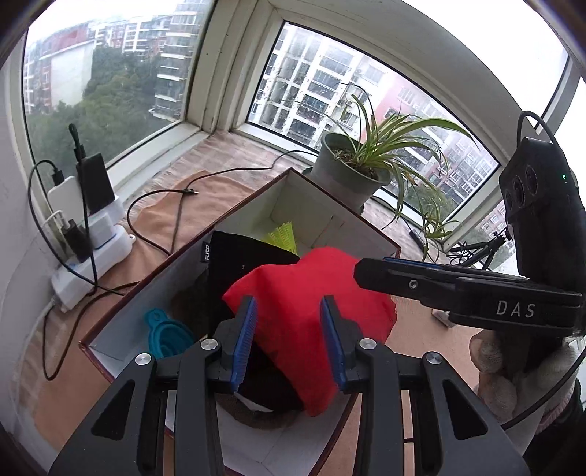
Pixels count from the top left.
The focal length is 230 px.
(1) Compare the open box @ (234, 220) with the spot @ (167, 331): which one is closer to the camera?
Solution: the spot @ (167, 331)
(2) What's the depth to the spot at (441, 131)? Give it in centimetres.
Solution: about 39.3 cm
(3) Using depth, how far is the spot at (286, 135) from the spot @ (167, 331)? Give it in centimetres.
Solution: about 51.0 cm
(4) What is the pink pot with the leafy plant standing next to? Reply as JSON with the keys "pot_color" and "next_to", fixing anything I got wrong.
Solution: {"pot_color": "grey, not pink", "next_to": "the window"}
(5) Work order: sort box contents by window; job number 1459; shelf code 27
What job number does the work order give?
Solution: The job number is 1459.
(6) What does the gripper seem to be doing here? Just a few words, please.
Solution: Handling red cloth at an open box
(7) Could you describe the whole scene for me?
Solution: A black two-fingered gripper reaches over an open box with soft red and black items inside, set in a windowed corner. A potted plant with long green leaves stands by the glass, and black cables run across the brown surface. Apartment buildings and trees can be seen outside.
